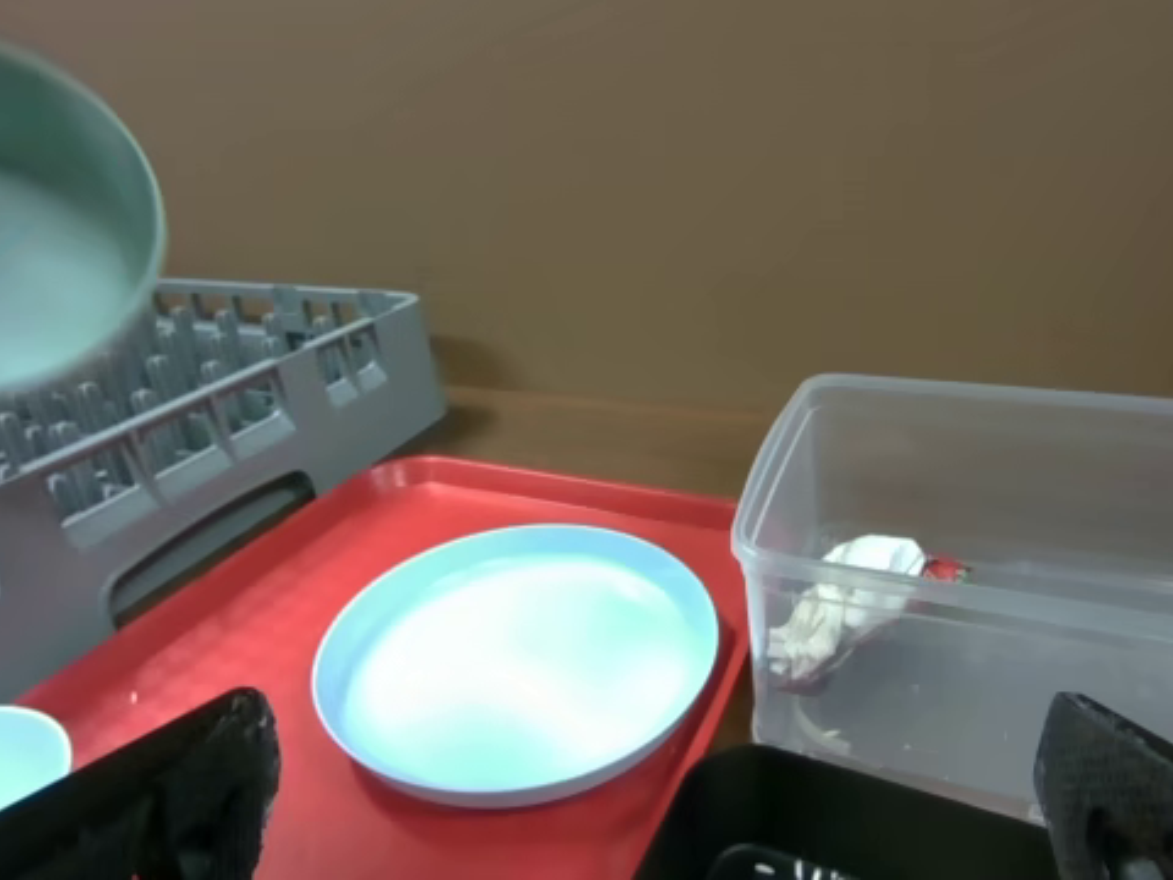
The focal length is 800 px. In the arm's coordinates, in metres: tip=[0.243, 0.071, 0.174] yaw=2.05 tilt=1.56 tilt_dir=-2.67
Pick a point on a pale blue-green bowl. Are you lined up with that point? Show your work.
Pale blue-green bowl: at (20, 191)
Spot straight below the gripper: below the picture
Gap right in the picture ≈ -0.248 m
Gap up in the picture ≈ 0.245 m
Picture right, in the arm's axes = (cos(yaw), sin(yaw)) = (cos(2.05), sin(2.05)) = (-0.461, 0.887)
Picture up, in the arm's axes = (-sin(yaw), cos(yaw)) = (-0.887, -0.461)
Move = gap right · picture right + gap up · picture up = -0.248 · (-0.461, 0.887) + 0.245 · (-0.887, -0.461) = (-0.103, -0.333) m
Goal = tip + move = (0.243, 0.071) + (-0.103, -0.333) = (0.140, -0.262) m
Distance to move = √((-0.103)² + (-0.333)²) = 0.349 m
Lined up (within 0.02 m)? 0.349 ≥ 0.02, so no
